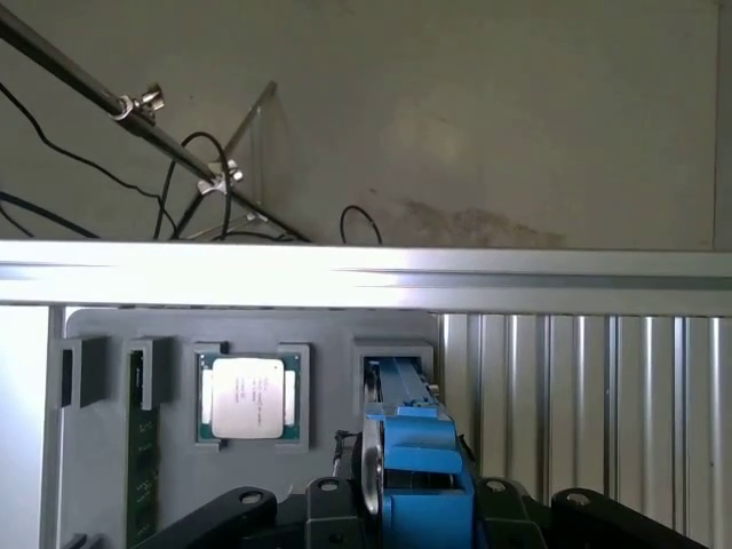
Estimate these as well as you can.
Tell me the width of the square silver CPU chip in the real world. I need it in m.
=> Approx. 0.037 meters.
